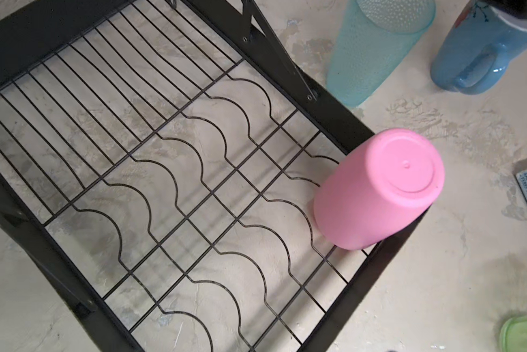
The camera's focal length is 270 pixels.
Report the longest visible dimension of the opaque pink cup. Report lengths in mm. No need to be exact. Tell me briefly.
Probably 118 mm.
What's the minimum gripper opening that fits around the opaque pink cup? Report lengths in mm. No need to be exact. Tell me briefly.
It measures about 67 mm.
camera to the opaque pink cup distance pls
Report lengths in mm. No need to be exact. Tell me briefly.
Approximately 189 mm.
